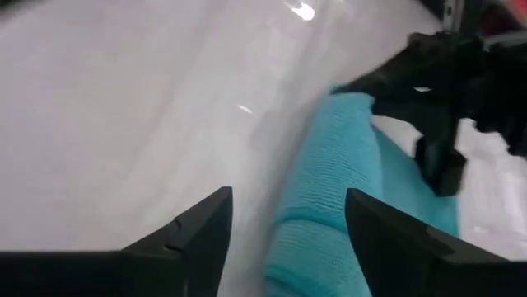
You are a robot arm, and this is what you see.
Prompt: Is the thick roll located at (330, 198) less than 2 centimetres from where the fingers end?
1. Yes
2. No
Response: 2. No

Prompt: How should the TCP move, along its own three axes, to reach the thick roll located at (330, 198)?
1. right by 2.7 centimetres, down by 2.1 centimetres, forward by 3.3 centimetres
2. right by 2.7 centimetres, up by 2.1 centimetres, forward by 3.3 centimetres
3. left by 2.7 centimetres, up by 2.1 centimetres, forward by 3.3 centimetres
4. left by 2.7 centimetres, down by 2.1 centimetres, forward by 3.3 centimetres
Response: 1. right by 2.7 centimetres, down by 2.1 centimetres, forward by 3.3 centimetres

